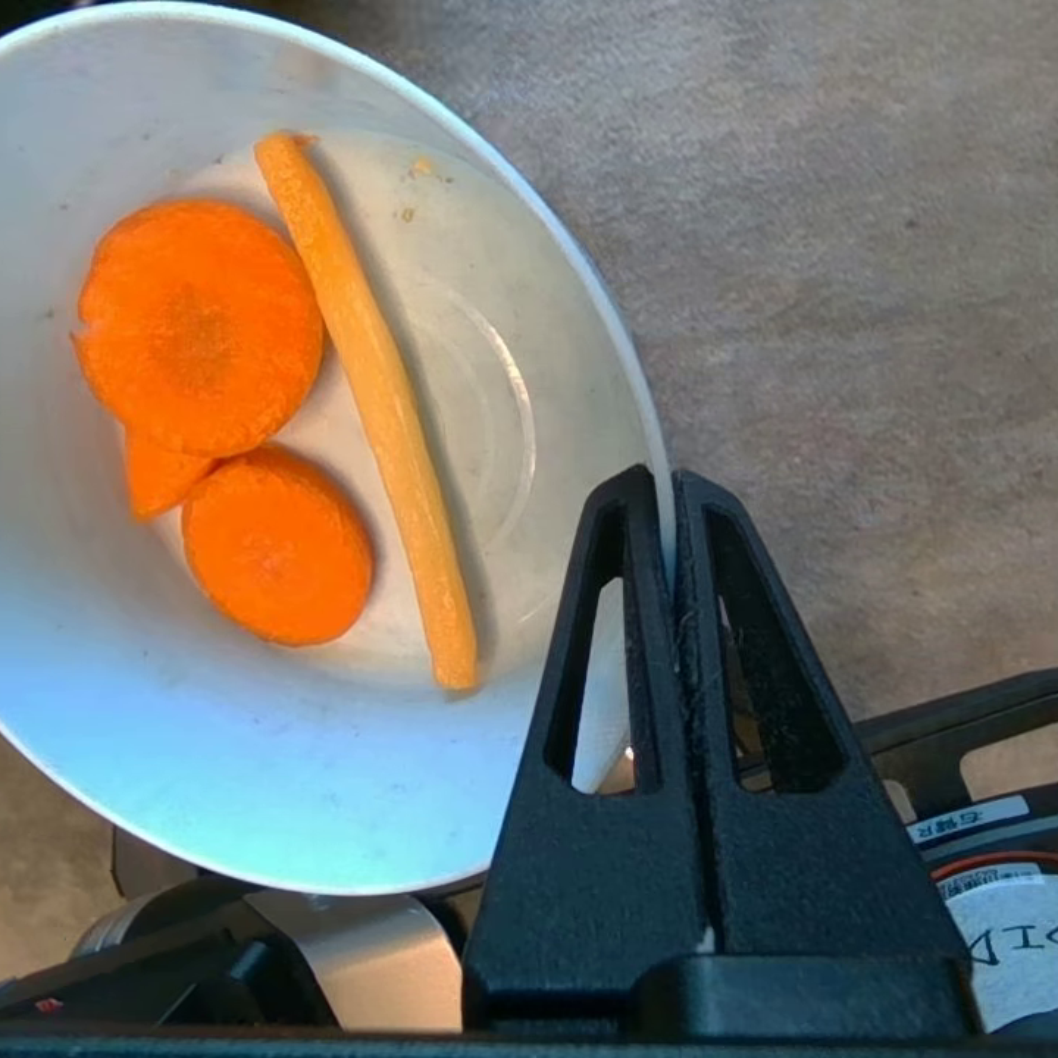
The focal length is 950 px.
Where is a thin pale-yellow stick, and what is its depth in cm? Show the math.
Position in the image: (325, 247)
Edges: (285, 132), (476, 683)
Apparent size = sqrt((476 - 285)^2 + (683 - 132)^2) = 583 px
Physical size: about 9.3 cm
Distance = focal length * physical size / apparent size = 950 * 9.3 / 583 = 15.2 cm
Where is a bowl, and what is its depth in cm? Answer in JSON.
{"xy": [293, 766], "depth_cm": 16.0}
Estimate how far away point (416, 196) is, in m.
0.143
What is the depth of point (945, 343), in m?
0.720
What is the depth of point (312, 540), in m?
0.161
